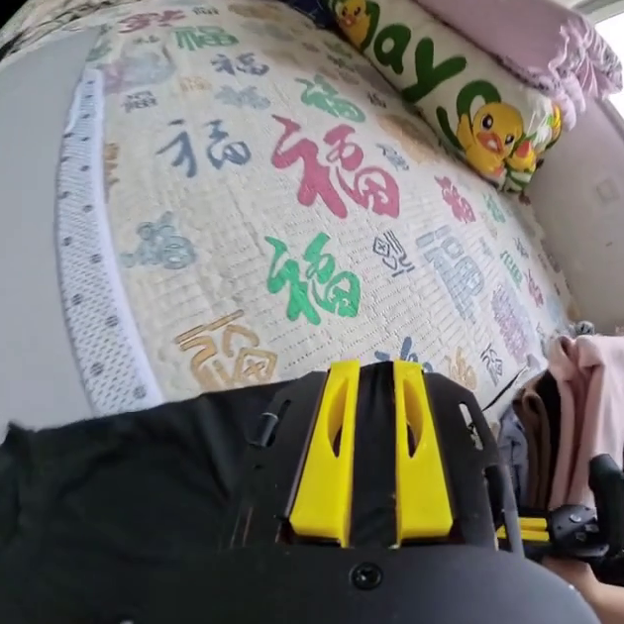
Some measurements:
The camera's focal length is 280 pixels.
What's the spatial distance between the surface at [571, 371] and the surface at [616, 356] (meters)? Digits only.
0.177
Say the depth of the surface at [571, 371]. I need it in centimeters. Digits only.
22.5
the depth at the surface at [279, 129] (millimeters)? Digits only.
380
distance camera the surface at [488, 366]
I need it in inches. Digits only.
14.9
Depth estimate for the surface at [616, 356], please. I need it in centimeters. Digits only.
25.8
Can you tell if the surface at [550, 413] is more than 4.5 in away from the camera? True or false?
true
